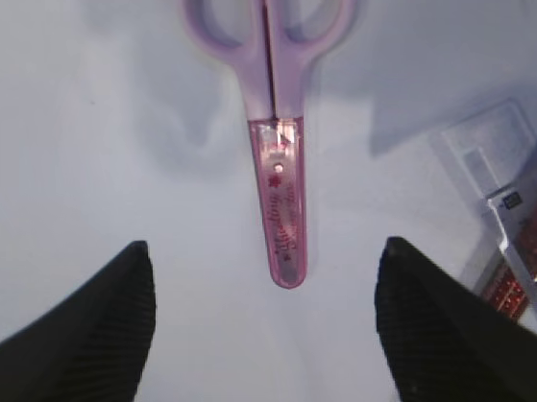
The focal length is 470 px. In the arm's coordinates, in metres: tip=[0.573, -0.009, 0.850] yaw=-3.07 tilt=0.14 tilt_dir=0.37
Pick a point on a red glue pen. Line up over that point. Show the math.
Red glue pen: at (509, 294)
Where the gripper would land: (278, 166)
Gap right in the image: about 0.083 m
Gap up in the image: about -0.041 m
Image right, in the arm's axes = (cos(yaw), sin(yaw)) = (cos(-3.07), sin(-3.07)) = (-0.997, -0.072)
Image up, in the arm's axes = (-sin(yaw), cos(yaw)) = (0.072, -0.997)
Move = gap right * image right + gap up * image up = 0.083 * (-0.997, -0.072) + (-0.041) * (0.072, -0.997) = (-0.086, 0.035) m
New position = tip + move = (0.573, -0.009) + (-0.086, 0.035) = (0.487, 0.026) m
Distance to move = sqrt((-0.086)^2 + 0.035^2) = 0.093 m
Lined up to begin with (within 0.02 m)? 0.093 >= 0.02, so no
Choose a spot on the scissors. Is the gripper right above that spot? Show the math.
Scissors: at (272, 96)
Where the gripper would land: (278, 166)
Gap right in the image: about -0.002 m
Gap up in the image: about 0.024 m
Image right, in the arm's axes = (cos(yaw), sin(yaw)) = (cos(-3.07), sin(-3.07)) = (-0.997, -0.072)
Image up, in the arm's axes = (-sin(yaw), cos(yaw)) = (0.072, -0.997)
Move = gap right * image right + gap up * image up = -0.002 * (-0.997, -0.072) + 0.024 * (0.072, -0.997) = (0.004, -0.024) m
New position = tip + move = (0.573, -0.009) + (0.004, -0.024) = (0.577, -0.033) m
Distance to move = sqrt(0.004^2 + (-0.024)^2) = 0.024 m
Lined up (within 0.02 m)? 0.024 >= 0.02, so no
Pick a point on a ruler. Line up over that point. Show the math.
Ruler: at (515, 205)
Where the gripper would land: (278, 166)
Gap right in the image: about 0.075 m
Gap up in the image: about -0.003 m
Image right, in the arm's axes = (cos(yaw), sin(yaw)) = (cos(-3.07), sin(-3.07)) = (-0.997, -0.072)
Image up, in the arm's axes = (-sin(yaw), cos(yaw)) = (0.072, -0.997)
Move = gap right * image right + gap up * image up = 0.075 * (-0.997, -0.072) + (-0.003) * (0.072, -0.997) = (-0.075, -0.002) m
New position = tip + move = (0.573, -0.009) + (-0.075, -0.002) = (0.498, -0.011) m
Distance to move = sqrt((-0.075)^2 + (-0.002)^2) = 0.075 m
Lined up to begin with (within 0.02 m)? 0.075 >= 0.02, so no
